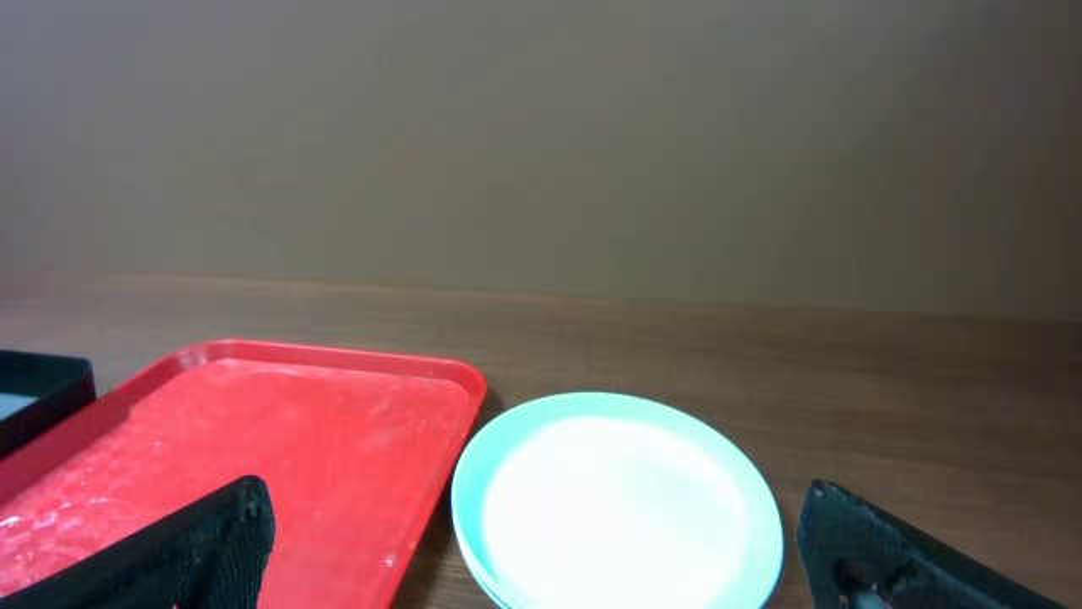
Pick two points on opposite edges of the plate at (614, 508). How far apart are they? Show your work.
Actual size ≈ 18.2 cm
Opposite edges: (452, 500), (773, 500)
Size in pixels = 773 − 452 = 321 px
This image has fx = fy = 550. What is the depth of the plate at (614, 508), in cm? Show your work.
Depth = focal length × actual size / size in pixels = 550 × 18.2 / 321 = 31.2 cm
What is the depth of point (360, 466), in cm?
36.9
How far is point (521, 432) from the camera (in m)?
0.368
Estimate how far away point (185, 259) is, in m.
0.708
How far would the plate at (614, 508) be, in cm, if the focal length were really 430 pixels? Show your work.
Depth = focal length × actual size / size in pixels = 430 × 18.2 / 321 = 24.4 cm
